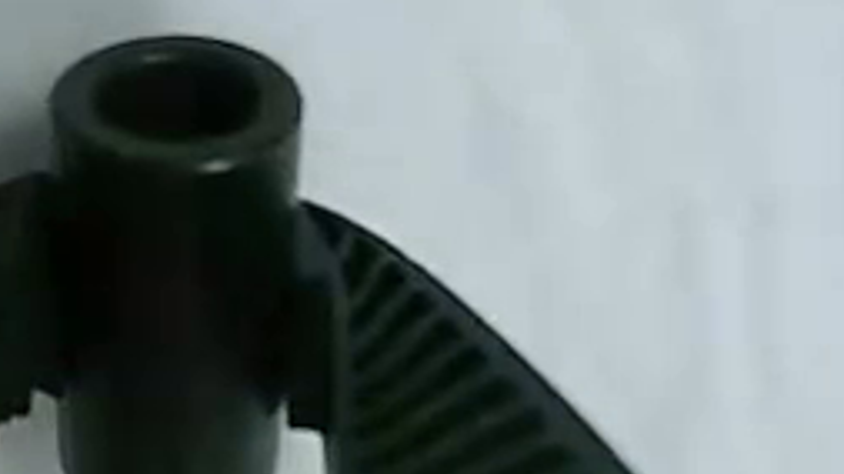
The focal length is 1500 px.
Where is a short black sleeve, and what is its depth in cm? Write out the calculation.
Location: (181, 395)
Opposite edges: (48, 283), (335, 283)
Size in the image = 335 - 48 = 287 px
True size ≈ 2.3 cm
Distance = focal length × true size / size in the image = 1500 × 2.3 / 287 = 12.0 cm
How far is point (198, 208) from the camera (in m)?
0.109
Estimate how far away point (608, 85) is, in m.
0.126
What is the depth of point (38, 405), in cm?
12.6
